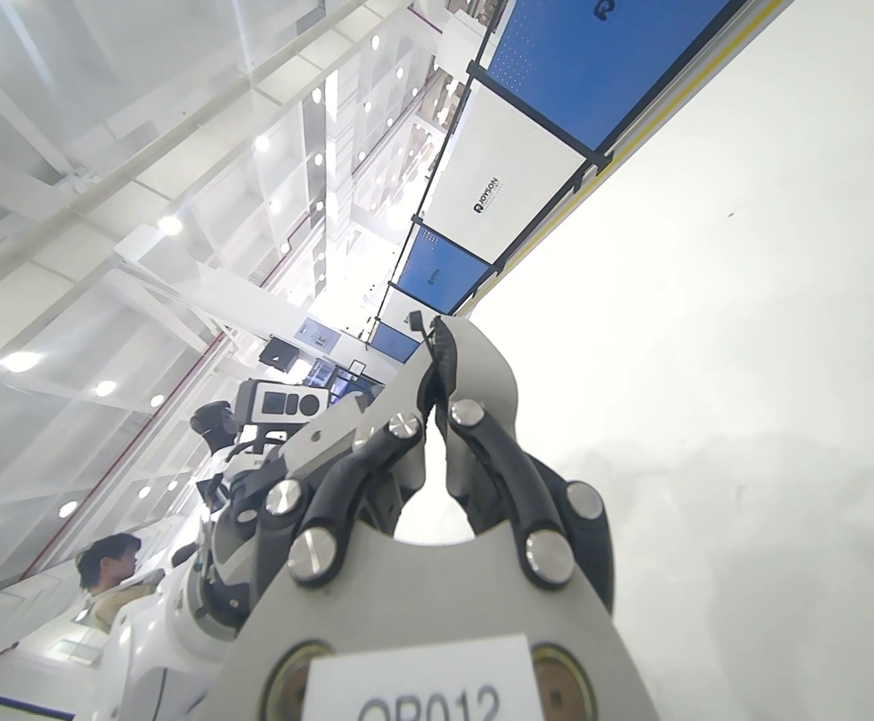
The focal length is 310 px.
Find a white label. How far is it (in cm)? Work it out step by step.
Pixel: (483, 679)
Endpoints: (308, 677), (534, 677)
Apparent span = 534 - 308 = 226 px
Physical span ≈ 3.4 cm
Depth = focal length * physical span / apparent span = 310 * 3.4 / 226 = 4.7 cm
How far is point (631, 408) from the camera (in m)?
0.196
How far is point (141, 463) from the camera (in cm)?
416.9
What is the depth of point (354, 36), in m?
4.125
